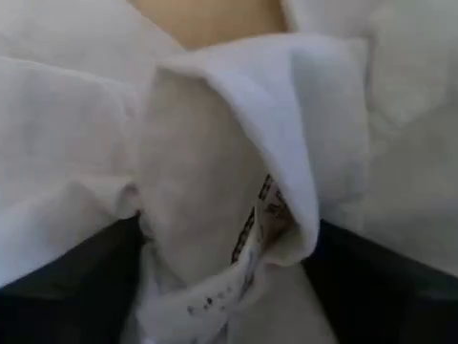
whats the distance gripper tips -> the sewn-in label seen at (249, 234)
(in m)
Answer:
0.025 m
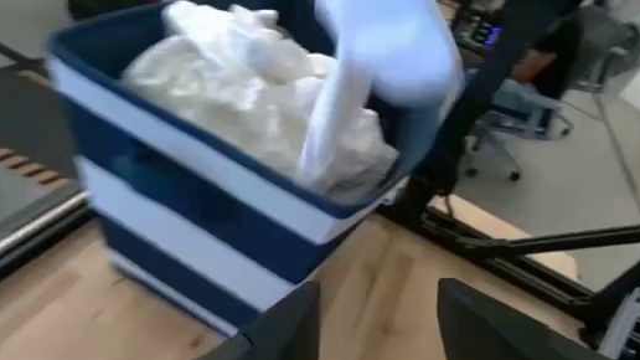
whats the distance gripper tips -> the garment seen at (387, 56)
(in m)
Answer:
0.235 m
